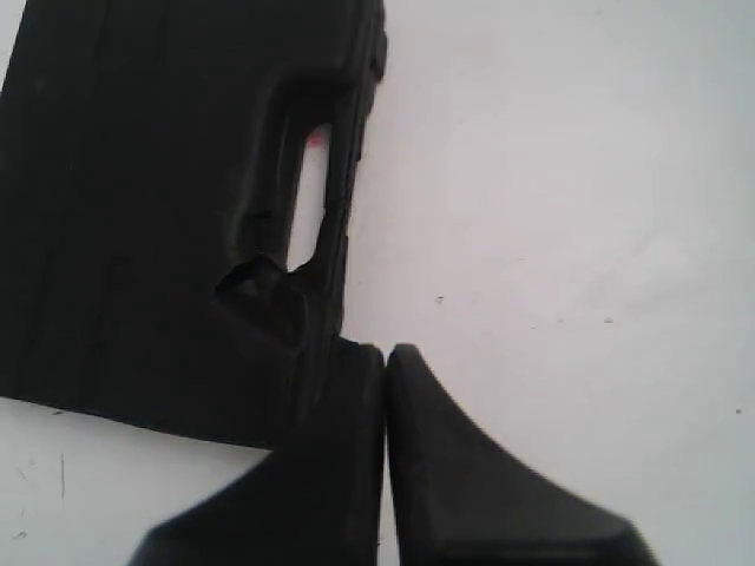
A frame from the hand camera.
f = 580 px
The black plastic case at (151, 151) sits 0.31 metres from the camera.
